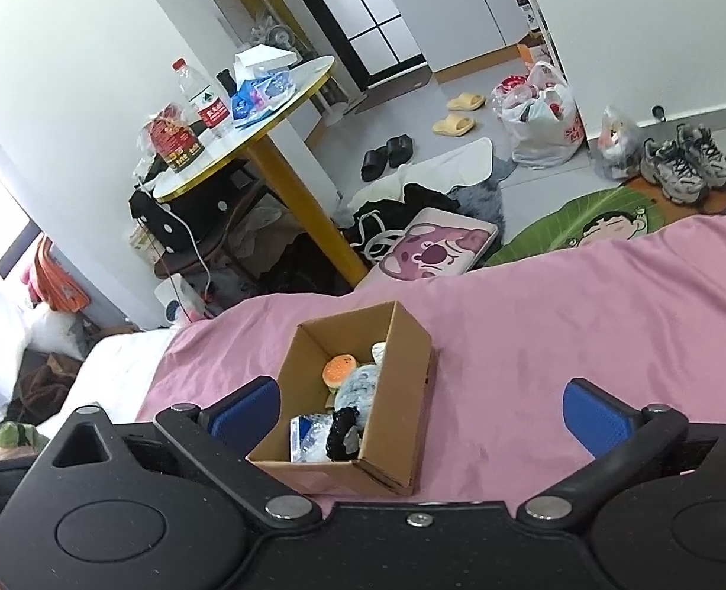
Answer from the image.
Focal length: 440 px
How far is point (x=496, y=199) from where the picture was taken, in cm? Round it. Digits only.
134
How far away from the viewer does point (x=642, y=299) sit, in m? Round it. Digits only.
0.38
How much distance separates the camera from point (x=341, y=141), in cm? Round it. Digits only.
251
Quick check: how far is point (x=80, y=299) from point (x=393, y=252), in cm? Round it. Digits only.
160
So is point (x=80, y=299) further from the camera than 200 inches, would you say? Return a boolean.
false
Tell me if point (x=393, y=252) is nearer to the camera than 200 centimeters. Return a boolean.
true
